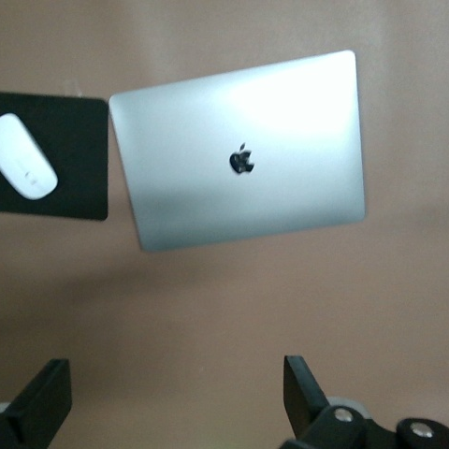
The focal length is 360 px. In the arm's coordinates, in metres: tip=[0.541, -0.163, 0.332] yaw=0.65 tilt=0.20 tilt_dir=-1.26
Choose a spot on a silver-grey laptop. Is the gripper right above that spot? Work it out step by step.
Silver-grey laptop: at (246, 153)
Where the gripper would land: (210, 207)
Error right in the picture ≈ 0.045 m
Error up in the picture ≈ 0.070 m
Picture right, in the arm's axes = (cos(yaw), sin(yaw)) = (cos(0.65), sin(0.65)) = (0.796, 0.605)
Picture up, in the arm's axes = (-sin(yaw), cos(yaw)) = (-0.605, 0.796)
Move = error right · picture right + error up · picture up = 0.045 · (0.796, 0.605) + 0.070 · (-0.605, 0.796) = (-0.007, 0.083) m
New position = tip + move = (0.541, -0.163) + (-0.007, 0.083) = (0.534, -0.080) m
Distance to move = √((-0.007)² + 0.083²) = 0.083 m
Lined up (within 0.02 m)? 0.083 ≥ 0.02, so no
